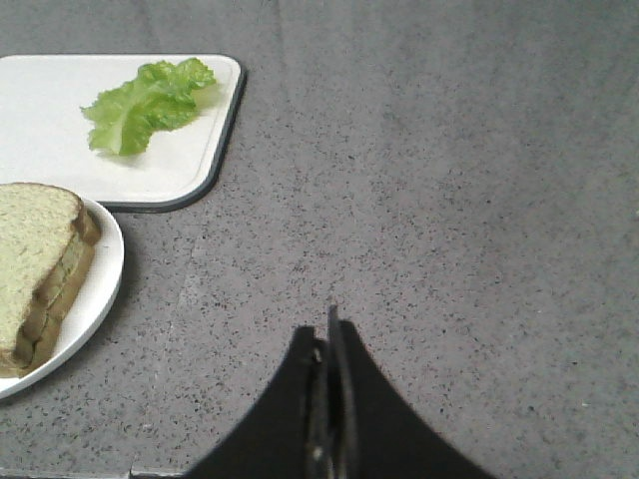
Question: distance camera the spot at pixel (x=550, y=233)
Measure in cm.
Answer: 38.2 cm

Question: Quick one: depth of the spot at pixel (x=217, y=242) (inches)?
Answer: 15.3 in

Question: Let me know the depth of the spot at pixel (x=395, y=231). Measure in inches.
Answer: 15.4 in

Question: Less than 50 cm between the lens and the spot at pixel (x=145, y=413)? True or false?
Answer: true

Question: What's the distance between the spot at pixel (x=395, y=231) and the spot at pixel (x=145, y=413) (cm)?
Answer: 21.9 cm

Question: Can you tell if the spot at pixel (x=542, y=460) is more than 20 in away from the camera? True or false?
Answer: false

